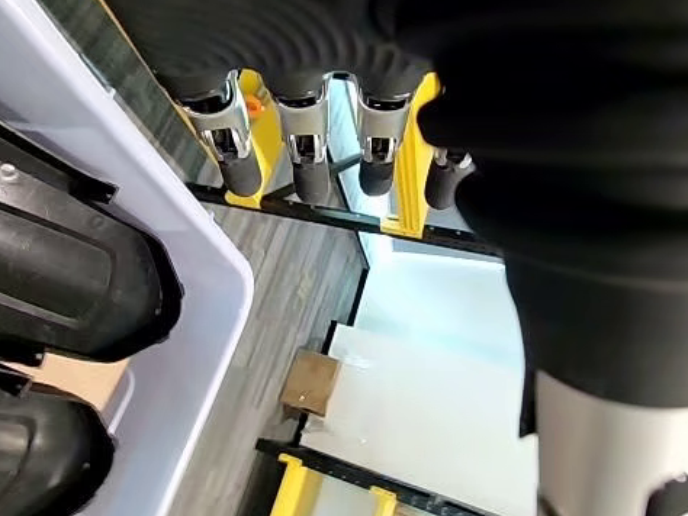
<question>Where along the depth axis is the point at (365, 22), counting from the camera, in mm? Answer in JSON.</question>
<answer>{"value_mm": 70}</answer>
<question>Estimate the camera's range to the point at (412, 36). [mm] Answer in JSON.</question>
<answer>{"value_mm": 64}</answer>
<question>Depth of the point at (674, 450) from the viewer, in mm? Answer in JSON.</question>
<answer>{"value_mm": 59}</answer>
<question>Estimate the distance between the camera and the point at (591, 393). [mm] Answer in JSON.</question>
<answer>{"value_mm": 62}</answer>
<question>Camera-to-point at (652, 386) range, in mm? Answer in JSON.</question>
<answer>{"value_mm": 57}</answer>
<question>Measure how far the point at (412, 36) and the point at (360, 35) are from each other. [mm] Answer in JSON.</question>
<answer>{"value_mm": 15}</answer>
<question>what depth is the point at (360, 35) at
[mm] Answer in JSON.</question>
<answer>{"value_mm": 76}</answer>
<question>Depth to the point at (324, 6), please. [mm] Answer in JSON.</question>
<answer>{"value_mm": 70}</answer>
